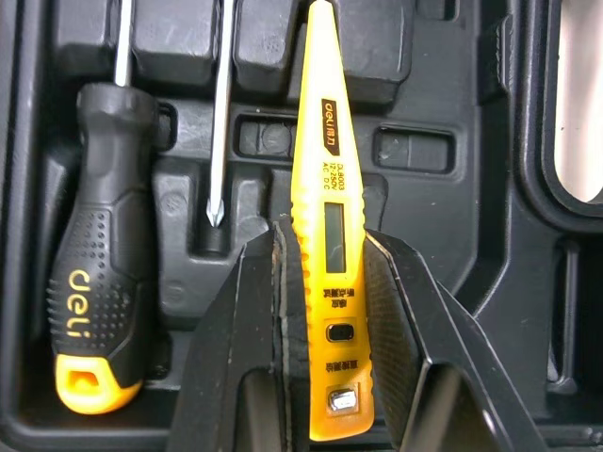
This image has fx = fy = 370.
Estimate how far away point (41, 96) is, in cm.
9.4
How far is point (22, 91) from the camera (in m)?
0.09
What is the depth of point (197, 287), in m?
0.10
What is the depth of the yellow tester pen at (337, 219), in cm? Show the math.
Actual size ≈ 1.8 cm
Edge pixels: (293, 222), (364, 218)
Size in pixels = √((364 − 293)² + (222 − 218)²) = 71 px
Distance = focal length × actual size / size in pixels = 370 × 1.8 / 71 = 9.4 cm
